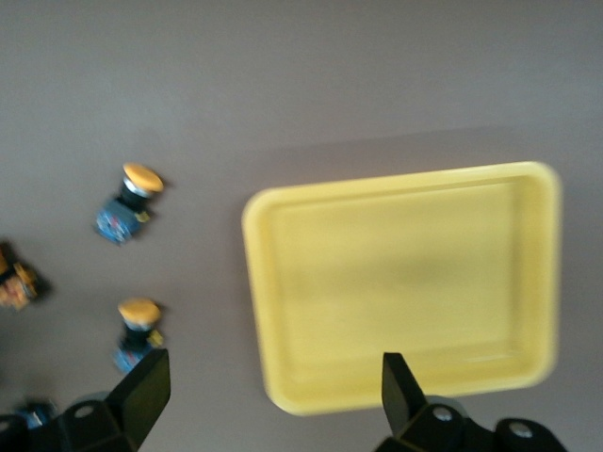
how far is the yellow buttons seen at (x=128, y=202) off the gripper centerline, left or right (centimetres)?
left by 16.7
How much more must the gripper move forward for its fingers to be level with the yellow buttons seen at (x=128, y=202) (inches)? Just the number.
8.6
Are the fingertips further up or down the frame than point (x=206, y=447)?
up
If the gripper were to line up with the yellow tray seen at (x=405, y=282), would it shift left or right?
right
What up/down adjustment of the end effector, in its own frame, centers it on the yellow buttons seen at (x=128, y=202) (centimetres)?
up by 6.0
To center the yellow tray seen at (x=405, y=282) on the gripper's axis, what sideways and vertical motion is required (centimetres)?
right by 13.2, then down by 3.5
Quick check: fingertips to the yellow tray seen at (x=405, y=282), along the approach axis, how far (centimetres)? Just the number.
25.8
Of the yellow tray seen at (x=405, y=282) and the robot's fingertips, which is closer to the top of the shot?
the yellow tray seen at (x=405, y=282)
